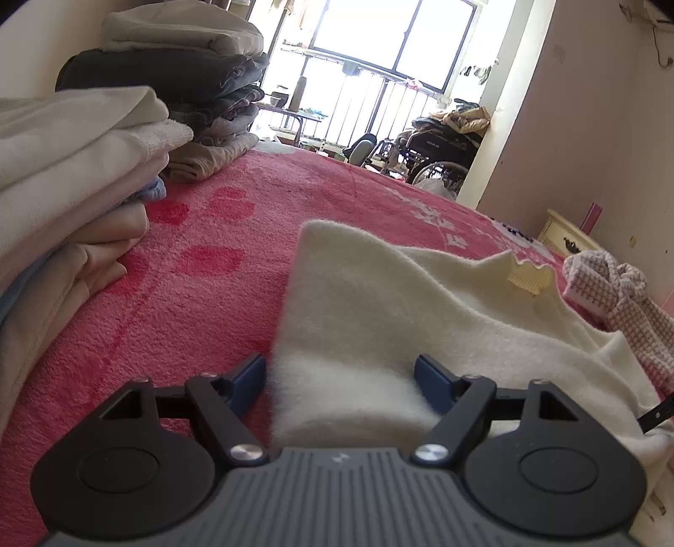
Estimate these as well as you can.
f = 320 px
Measure the straight-line distance from the cream fuzzy sweater at pixel (x=379, y=294) to the wheelchair at pixel (x=442, y=152). 194.3 centimetres
From the pink bed blanket at pixel (x=189, y=274), how far is the cream nightstand at pixel (x=565, y=235)? 161.7 centimetres
Depth estimate for the wheelchair at pixel (x=442, y=152), please. 178.8 centimetres
I need to know if the cream fuzzy sweater at pixel (x=379, y=294) is closer than 10 centimetres to the camera. no
